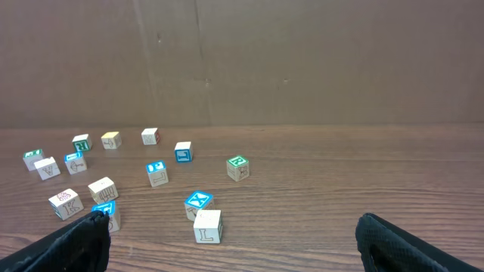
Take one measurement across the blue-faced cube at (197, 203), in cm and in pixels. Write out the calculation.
Physical size ≈ 4.1 cm
Opposite edges: (185, 211), (211, 195)
Size in the image = √((211 - 185)² + (211 - 195)²) = 31 px
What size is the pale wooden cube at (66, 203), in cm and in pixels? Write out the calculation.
Physical size ≈ 3.8 cm
Opposite edges: (60, 193), (72, 214)
Size in the image = √((72 - 60)² + (214 - 193)²) = 24 px
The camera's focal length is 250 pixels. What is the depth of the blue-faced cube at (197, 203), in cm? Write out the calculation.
Distance from the camera = focal length × physical size / size in the image = 250 × 4.1 / 31 = 33.1 cm
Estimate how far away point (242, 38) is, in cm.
55.2
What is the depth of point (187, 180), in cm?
43.7
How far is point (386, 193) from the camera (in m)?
0.37
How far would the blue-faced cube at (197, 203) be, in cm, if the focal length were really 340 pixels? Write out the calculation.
Distance from the camera = focal length × physical size / size in the image = 340 × 4.1 / 31 = 45.0 cm
